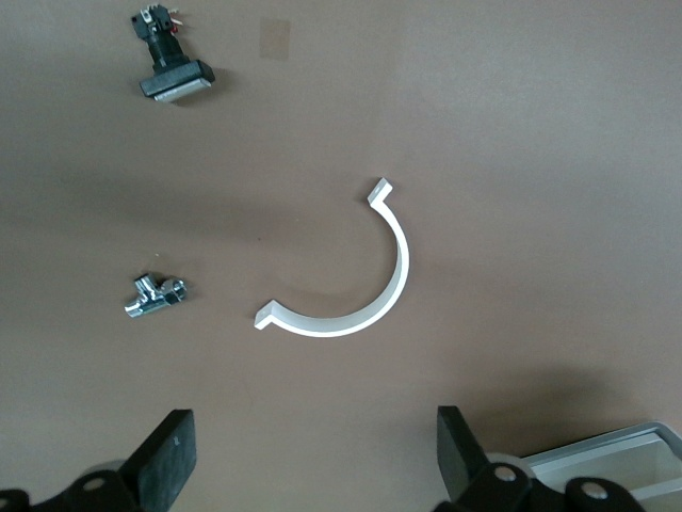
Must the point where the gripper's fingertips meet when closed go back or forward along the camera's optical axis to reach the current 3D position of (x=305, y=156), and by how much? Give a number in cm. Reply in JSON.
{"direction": "forward", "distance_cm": 20.4}

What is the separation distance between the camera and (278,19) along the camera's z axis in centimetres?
32.3

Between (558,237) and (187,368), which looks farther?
(187,368)

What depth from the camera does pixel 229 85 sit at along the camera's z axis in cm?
34.0

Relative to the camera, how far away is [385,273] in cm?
42.2

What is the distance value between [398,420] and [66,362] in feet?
1.25

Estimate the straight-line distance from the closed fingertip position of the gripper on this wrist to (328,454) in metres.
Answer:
0.40

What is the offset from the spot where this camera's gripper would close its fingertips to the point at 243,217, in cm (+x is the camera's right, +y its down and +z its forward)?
(-8.4, -10.3, 22.3)

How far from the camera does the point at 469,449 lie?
117mm

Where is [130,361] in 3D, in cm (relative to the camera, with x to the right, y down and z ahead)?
(-23.1, 10.8, 44.3)

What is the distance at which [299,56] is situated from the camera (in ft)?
1.10

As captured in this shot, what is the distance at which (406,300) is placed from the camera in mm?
437

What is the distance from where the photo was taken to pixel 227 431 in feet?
1.62

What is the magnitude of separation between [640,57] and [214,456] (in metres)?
0.61

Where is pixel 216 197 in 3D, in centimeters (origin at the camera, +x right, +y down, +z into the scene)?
(-11.7, -5.8, 37.8)

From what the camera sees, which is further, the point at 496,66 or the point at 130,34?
the point at 496,66

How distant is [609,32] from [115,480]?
0.45m

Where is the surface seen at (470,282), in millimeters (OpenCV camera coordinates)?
(133, 22, 434)

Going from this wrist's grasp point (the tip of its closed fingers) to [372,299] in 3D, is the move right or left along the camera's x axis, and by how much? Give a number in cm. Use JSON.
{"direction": "right", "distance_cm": 4.0}

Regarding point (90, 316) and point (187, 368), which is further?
point (187, 368)

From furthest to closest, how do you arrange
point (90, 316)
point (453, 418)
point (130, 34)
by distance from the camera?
point (90, 316)
point (130, 34)
point (453, 418)

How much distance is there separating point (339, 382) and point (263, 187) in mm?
240

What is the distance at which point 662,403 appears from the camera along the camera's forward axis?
1.730 feet

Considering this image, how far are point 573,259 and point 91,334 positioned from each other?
1.676 ft

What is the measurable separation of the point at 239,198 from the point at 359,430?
0.32 m

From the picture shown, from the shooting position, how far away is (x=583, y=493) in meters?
0.09

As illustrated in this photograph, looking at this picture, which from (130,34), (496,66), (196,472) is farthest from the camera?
(196,472)
